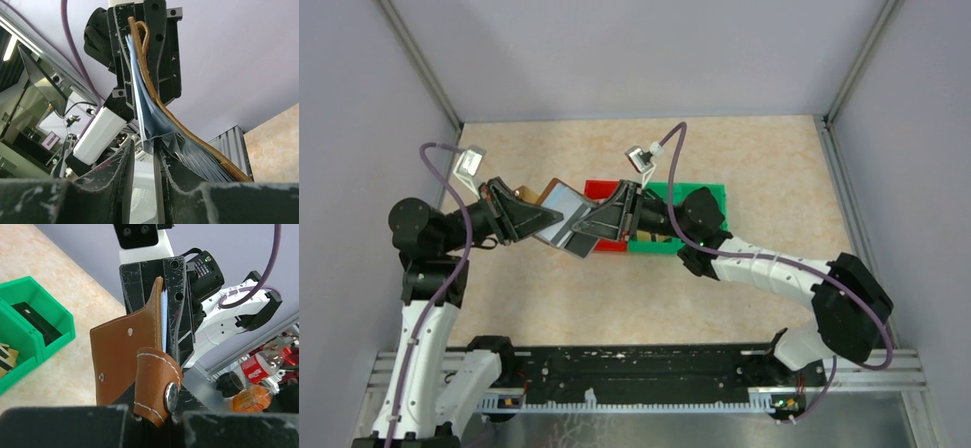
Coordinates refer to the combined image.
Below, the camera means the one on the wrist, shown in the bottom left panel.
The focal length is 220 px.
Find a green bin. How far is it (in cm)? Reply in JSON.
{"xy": [49, 341], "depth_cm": 51.9}
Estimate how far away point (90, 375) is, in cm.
58.2
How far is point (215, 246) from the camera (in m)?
0.758
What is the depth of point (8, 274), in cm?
59.3
